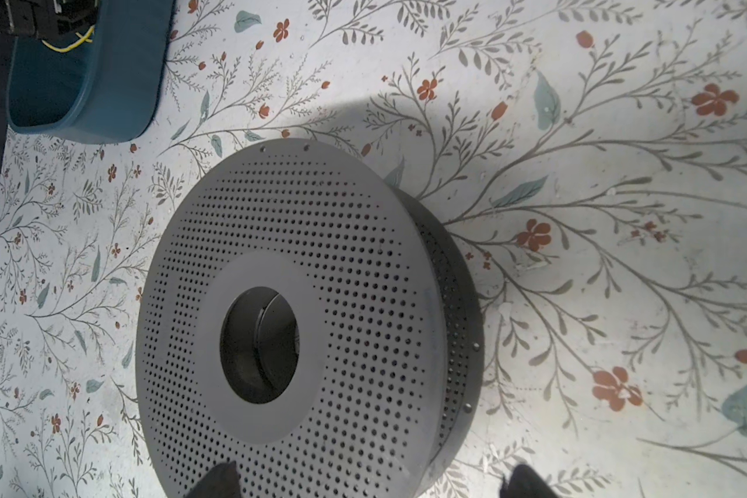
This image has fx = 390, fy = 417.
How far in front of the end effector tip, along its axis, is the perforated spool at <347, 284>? Something like 9.0 centimeters.
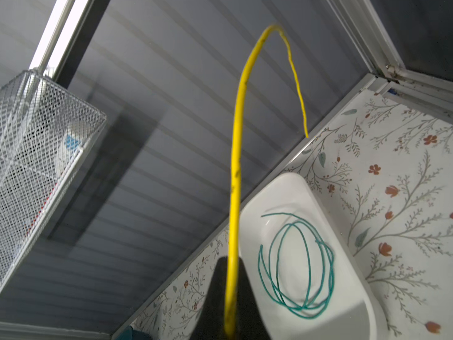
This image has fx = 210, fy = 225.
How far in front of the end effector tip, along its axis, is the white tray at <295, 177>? Something like 23.0 centimeters.
